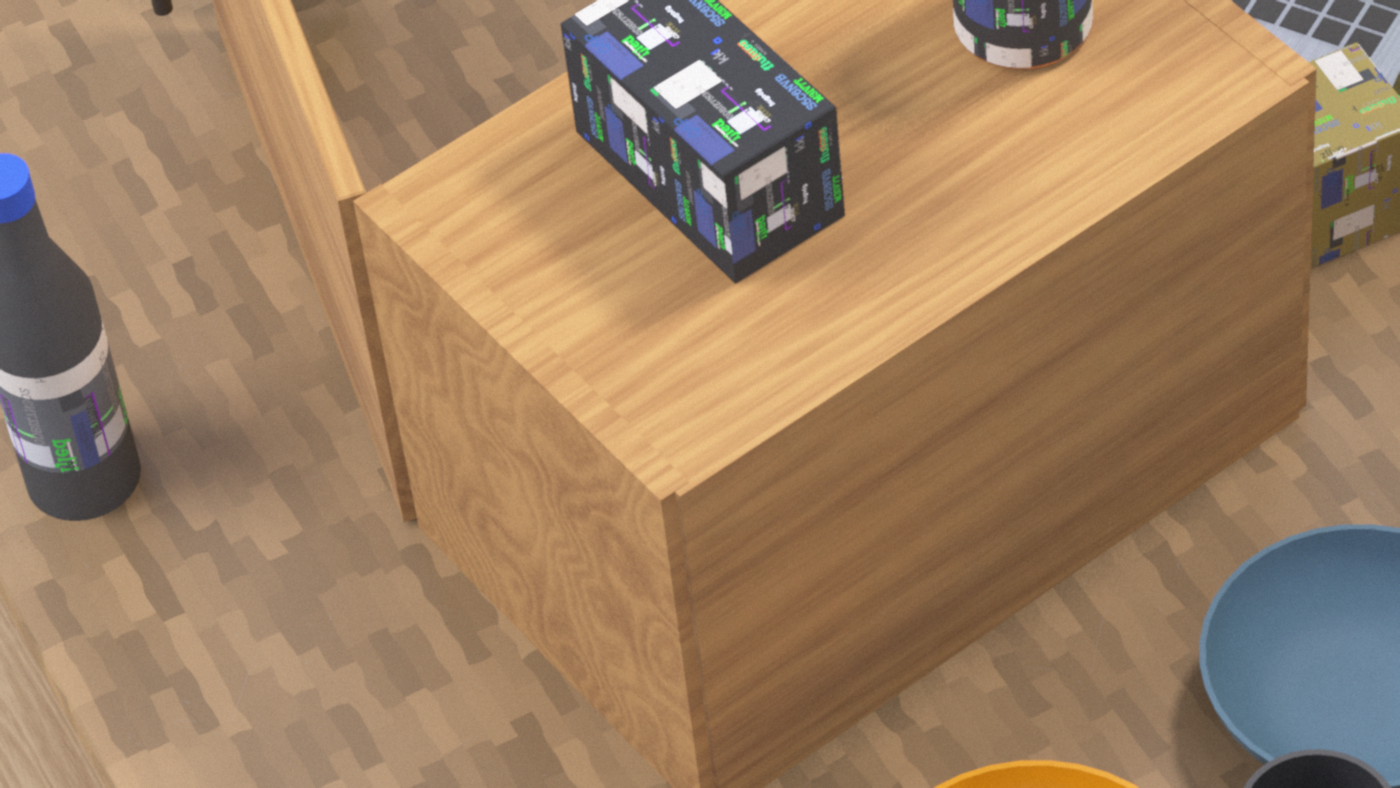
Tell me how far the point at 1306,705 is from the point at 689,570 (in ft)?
1.135

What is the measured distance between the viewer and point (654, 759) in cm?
231.2

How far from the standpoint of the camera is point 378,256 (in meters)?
2.247

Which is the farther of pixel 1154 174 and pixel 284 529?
pixel 284 529

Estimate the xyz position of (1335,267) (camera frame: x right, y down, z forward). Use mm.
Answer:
(332, -66, 2489)

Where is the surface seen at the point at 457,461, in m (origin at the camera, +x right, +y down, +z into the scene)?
(-0.118, 0.033, 2.316)

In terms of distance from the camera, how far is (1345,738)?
7.529 ft

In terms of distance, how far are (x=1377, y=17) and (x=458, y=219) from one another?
612 mm

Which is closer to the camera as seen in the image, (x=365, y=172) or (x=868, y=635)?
(x=868, y=635)

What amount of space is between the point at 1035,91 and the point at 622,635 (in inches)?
12.67

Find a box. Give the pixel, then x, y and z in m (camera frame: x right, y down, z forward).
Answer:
[706,126], at (0.003, -0.120, 2.145)

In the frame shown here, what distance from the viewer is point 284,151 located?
2.460 metres

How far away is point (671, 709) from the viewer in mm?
2250

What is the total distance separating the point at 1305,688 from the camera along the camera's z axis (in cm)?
231.5

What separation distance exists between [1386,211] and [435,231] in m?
0.548

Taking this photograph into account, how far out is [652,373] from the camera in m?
2.154

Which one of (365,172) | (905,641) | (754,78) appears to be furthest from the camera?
(365,172)

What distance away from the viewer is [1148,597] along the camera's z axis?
236.3cm
